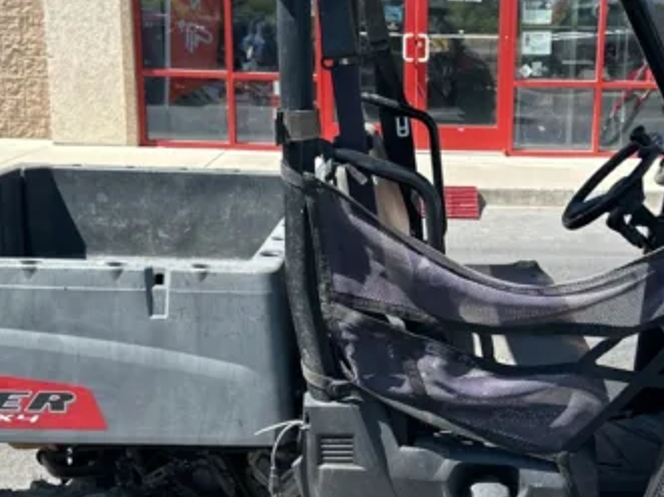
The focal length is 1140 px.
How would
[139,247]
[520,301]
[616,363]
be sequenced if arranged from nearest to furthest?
1. [520,301]
2. [616,363]
3. [139,247]

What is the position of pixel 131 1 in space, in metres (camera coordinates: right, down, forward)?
(-2.34, -2.92, 13.92)

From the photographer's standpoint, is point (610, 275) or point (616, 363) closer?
point (610, 275)

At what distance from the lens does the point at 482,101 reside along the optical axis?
1393 centimetres

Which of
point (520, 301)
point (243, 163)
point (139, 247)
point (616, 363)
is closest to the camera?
point (520, 301)

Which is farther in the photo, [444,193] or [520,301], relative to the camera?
[444,193]

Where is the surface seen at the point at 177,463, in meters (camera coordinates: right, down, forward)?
(-0.40, 0.57, 3.05)

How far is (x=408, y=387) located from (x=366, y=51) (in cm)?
147

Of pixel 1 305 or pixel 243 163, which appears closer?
pixel 1 305

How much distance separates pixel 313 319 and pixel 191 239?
1.76 meters

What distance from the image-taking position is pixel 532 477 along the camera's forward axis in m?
2.55

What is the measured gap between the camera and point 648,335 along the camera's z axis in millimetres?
2968

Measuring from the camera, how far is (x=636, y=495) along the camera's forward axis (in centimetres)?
299

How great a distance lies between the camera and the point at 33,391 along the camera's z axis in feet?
8.74

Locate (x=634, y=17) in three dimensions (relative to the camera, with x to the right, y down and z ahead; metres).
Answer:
(0.97, -0.75, 3.62)

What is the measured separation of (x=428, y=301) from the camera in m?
2.53

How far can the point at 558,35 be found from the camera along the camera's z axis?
13539 millimetres

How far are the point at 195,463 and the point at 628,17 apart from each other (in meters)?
1.94

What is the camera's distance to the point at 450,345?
2663mm

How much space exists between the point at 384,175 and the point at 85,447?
3.84 ft

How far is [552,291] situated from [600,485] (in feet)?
2.49

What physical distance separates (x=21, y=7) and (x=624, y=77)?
24.0 feet

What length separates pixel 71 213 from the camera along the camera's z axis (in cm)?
428
